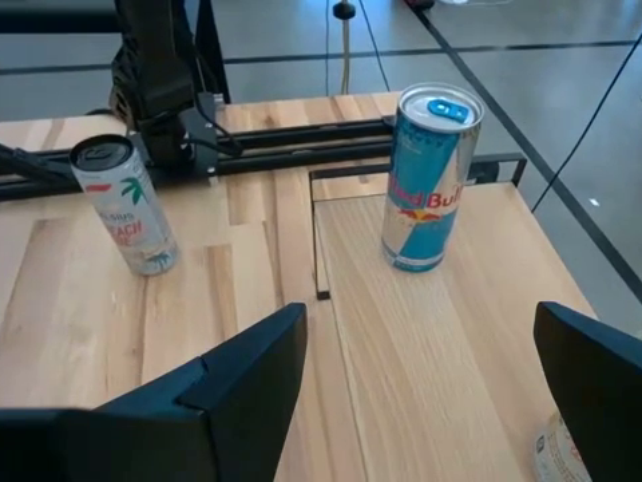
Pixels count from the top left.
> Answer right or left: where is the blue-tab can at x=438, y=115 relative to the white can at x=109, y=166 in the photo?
right
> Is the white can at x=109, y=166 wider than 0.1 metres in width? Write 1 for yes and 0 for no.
0
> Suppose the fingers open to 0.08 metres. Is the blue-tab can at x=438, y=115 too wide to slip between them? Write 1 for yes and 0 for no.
0
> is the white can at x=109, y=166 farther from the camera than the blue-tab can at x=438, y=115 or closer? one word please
farther
